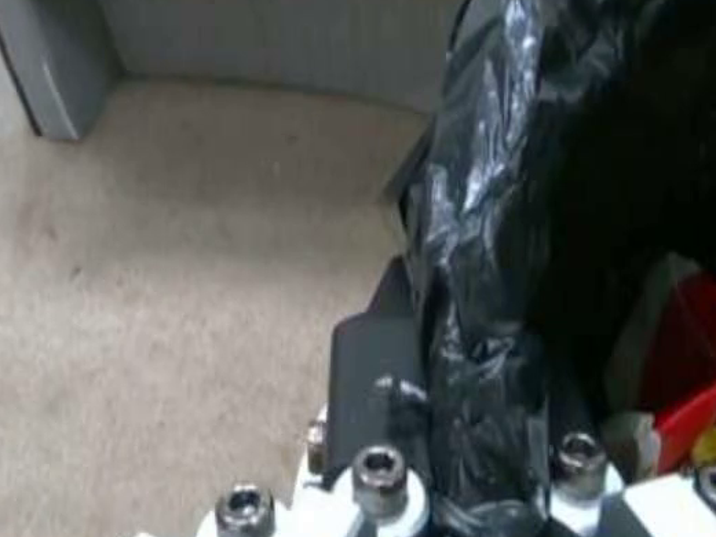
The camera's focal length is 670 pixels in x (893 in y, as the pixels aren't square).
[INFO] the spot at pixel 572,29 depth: 105 mm
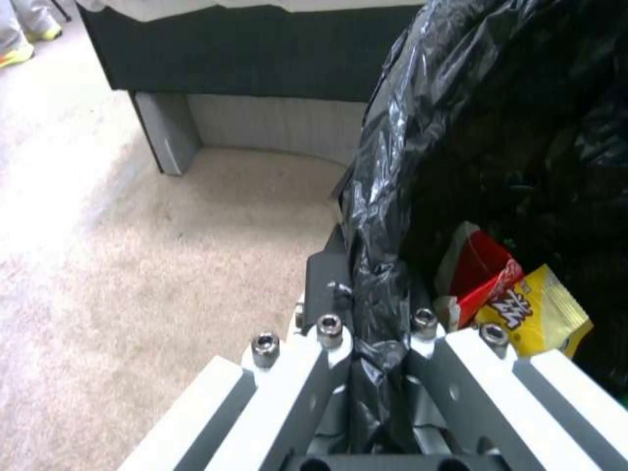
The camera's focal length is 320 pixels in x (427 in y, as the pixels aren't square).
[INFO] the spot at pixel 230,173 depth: 854 mm
